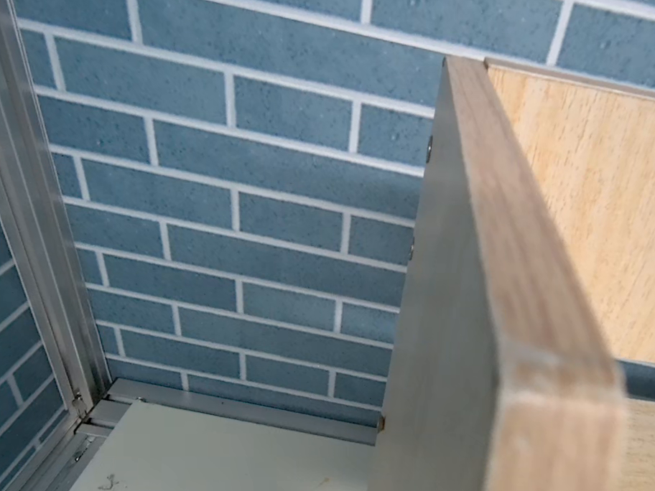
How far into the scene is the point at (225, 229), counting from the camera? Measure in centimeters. 44.1 cm.
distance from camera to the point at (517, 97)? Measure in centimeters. 15.2 cm.
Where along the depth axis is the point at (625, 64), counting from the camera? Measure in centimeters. 29.1 cm.
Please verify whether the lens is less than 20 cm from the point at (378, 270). No.
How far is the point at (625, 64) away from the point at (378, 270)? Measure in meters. 0.235 m.
